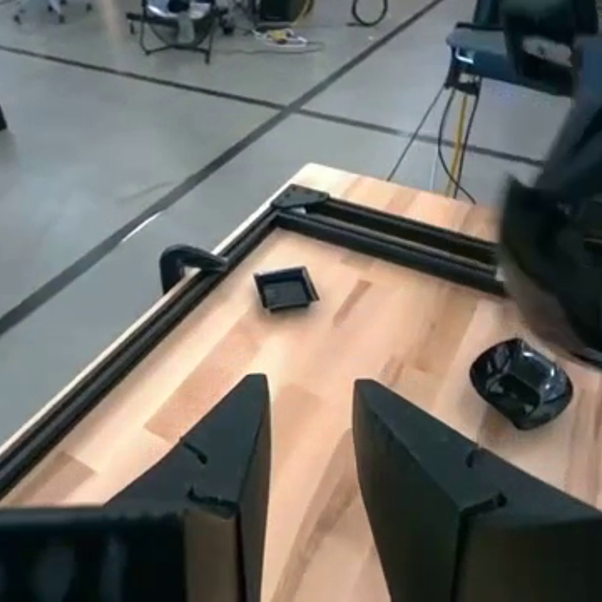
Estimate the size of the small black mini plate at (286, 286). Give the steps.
True size: about 6.0 cm
Edges: (260, 293), (313, 285)
Apparent size = sqrt((313 - 260)^2 + (293 - 285)^2) = 54 px
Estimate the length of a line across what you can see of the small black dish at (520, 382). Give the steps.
True size: about 8.3 cm
Edges: (488, 349), (556, 417)
Apparent size = sqrt((556 - 488)^2 + (417 - 349)^2) = 96 px
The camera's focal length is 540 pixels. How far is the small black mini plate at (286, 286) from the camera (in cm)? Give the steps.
Distance = focal length * true size / apparent size = 540 * 6.0 / 54 = 60.0 cm
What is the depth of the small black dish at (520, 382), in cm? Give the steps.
Distance = focal length * true size / apparent size = 540 * 8.3 / 96 = 46.7 cm
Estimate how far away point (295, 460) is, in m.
0.460
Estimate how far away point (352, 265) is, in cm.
65.6
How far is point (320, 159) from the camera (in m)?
2.722
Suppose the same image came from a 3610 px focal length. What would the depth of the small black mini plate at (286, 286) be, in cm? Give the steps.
Distance = focal length * true size / apparent size = 3610 * 6.0 / 54 = 401.1 cm
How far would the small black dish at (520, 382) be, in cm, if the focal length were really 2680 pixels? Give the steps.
Distance = focal length * true size / apparent size = 2680 * 8.3 / 96 = 231.7 cm
